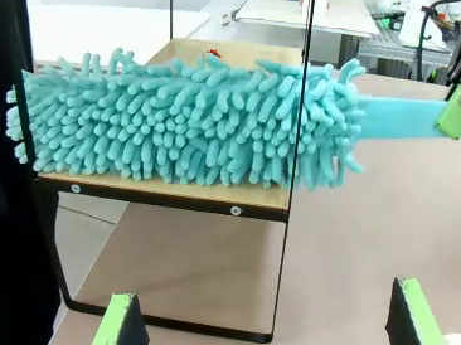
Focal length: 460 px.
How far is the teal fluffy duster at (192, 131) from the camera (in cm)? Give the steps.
Physical size ≈ 8.4 cm
Opposite edges: (190, 181), (196, 67)
Size in pixels = √((196 - 190)² + (181 - 67)²) = 114 px
Distance from the camera = focal length · physical size / size in pixels = 460 · 8.4 / 114 = 33.9 cm
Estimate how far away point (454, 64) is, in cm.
34.4
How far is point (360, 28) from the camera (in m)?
1.759
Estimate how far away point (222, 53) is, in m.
0.618
